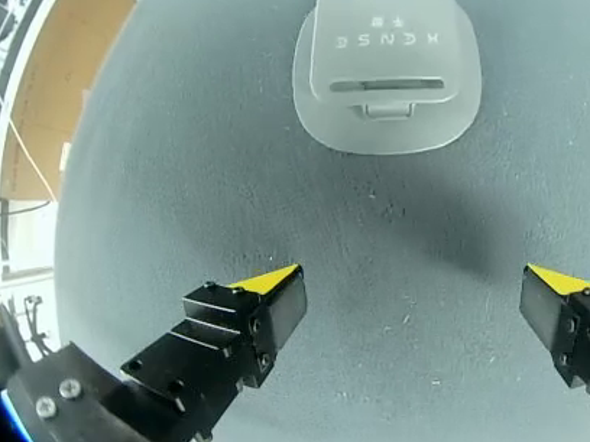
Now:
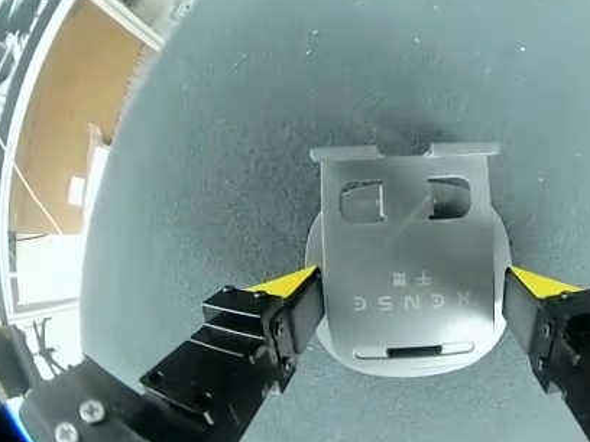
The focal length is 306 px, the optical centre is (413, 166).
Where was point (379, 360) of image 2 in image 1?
[353, 96]
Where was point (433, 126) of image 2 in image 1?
out of view
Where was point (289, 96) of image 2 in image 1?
out of view
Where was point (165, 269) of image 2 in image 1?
[161, 88]
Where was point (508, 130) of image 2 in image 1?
out of view
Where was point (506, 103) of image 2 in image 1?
out of view
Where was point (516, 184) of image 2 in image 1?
out of view
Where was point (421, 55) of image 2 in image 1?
out of view
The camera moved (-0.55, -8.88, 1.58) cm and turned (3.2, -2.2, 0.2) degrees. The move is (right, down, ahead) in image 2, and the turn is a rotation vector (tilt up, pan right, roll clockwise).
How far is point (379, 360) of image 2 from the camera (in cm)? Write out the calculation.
Match in image 1: (353, 96)
Lens distortion: too large to triangulate
Depth by eye: about 9.3 cm
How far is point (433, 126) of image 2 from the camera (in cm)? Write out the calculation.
Match in image 1: out of view, so can't triangulate
Depth by eye: about 12.9 cm
